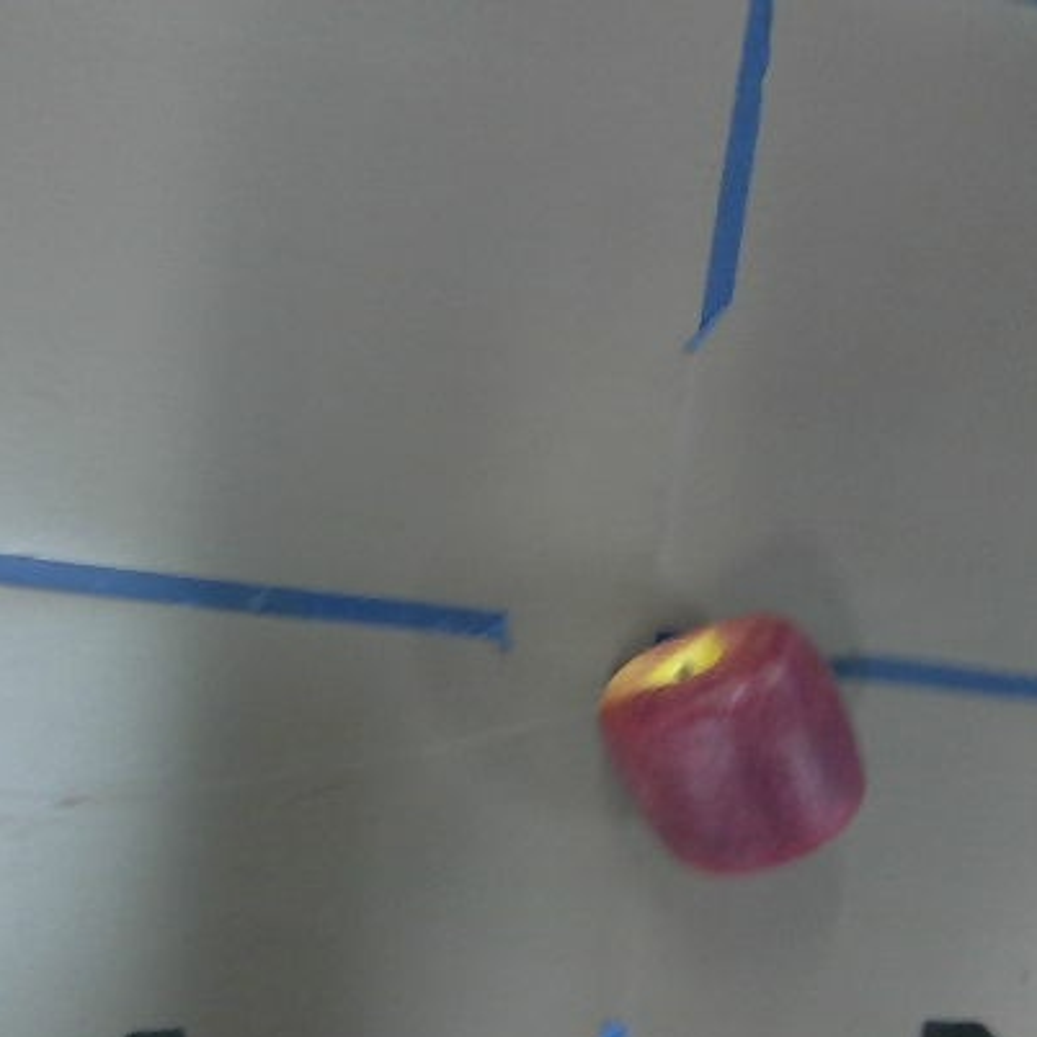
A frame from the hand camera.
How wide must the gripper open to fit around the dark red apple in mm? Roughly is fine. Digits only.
67
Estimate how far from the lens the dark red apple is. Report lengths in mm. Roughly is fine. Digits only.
342
